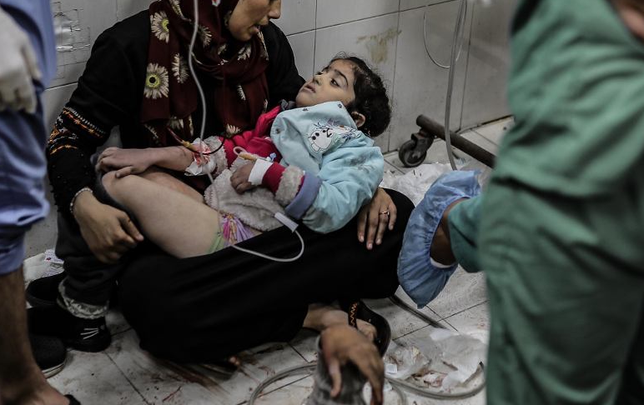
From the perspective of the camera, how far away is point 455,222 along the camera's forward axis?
1884 mm

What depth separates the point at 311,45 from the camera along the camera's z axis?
2.53 m

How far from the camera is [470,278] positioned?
236cm

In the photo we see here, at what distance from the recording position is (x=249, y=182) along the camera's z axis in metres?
2.02

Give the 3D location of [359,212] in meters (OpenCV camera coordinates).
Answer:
(0.08, 0.02, 2.10)

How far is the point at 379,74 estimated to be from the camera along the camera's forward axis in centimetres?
265

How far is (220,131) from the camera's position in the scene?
2.21 meters

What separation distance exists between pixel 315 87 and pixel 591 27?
4.36 ft

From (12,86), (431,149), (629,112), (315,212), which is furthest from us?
(431,149)

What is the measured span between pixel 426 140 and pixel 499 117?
421 mm

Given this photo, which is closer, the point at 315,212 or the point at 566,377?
the point at 566,377

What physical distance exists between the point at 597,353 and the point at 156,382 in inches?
44.7

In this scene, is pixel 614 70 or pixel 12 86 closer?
pixel 614 70

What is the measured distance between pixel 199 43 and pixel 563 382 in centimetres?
124

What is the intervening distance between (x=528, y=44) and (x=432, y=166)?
68.5 inches

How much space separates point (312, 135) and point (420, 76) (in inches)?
30.7

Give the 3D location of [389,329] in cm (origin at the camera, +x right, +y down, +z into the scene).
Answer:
(14, 26, 214)

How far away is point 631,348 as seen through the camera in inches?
47.4

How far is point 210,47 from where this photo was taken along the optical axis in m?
2.10

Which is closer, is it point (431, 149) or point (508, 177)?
point (508, 177)

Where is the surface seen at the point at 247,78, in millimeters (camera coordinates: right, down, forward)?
(-157, -263, 2198)

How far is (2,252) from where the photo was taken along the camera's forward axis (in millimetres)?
1597

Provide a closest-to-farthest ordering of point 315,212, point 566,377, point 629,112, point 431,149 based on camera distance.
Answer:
1. point 629,112
2. point 566,377
3. point 315,212
4. point 431,149
